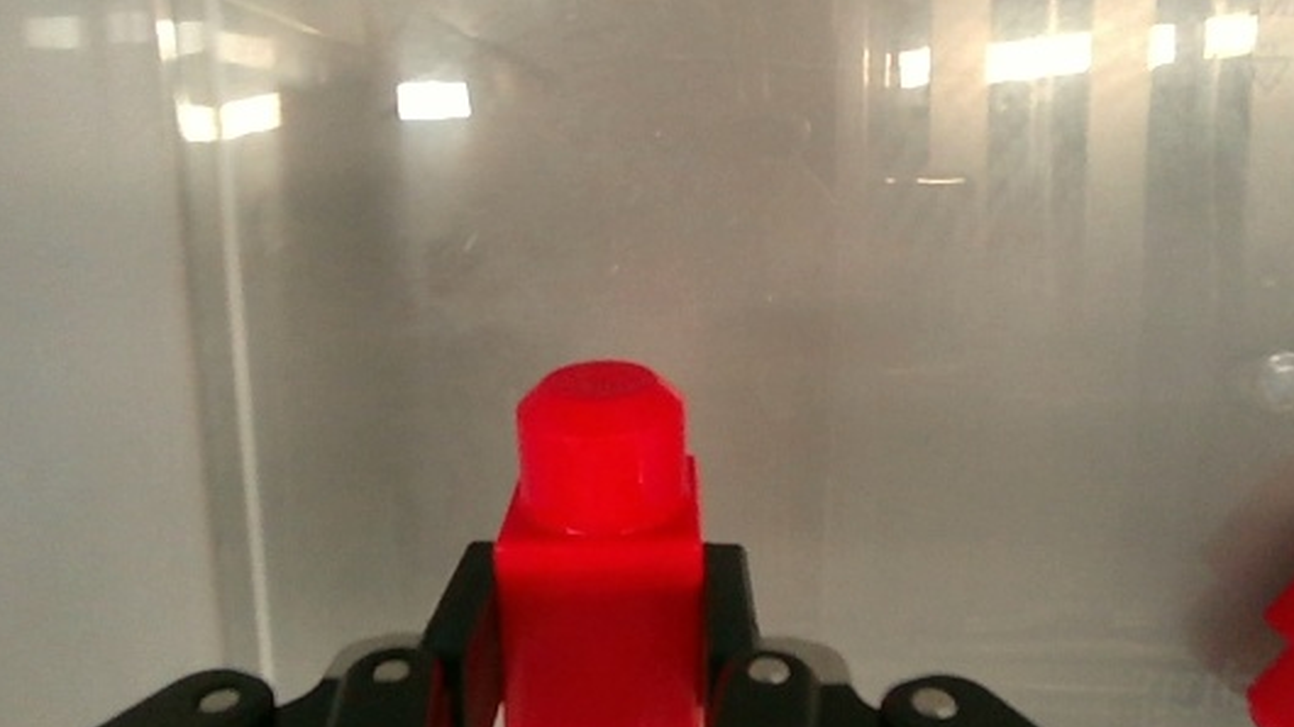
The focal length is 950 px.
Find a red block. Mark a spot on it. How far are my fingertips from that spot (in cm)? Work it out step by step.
Where the fingertips would meet: pixel (602, 636), depth ≈ 16.4 cm
Red block: pixel (601, 601), depth ≈ 13.9 cm
Forward = object depth − fingertip depth = 13.9 − 16.4 = -2.5 cm
Right of the fingertips ≈ 0.1 cm
Down from the fingertips ≈ -1.5 cm
Straight-line distance = √(forward² + right² + down²) = √((-2.5)² + 0.1² + (-1.5)²) = 2.9 cm
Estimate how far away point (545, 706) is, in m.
0.142
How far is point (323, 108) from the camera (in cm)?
21.9
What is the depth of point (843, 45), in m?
0.209
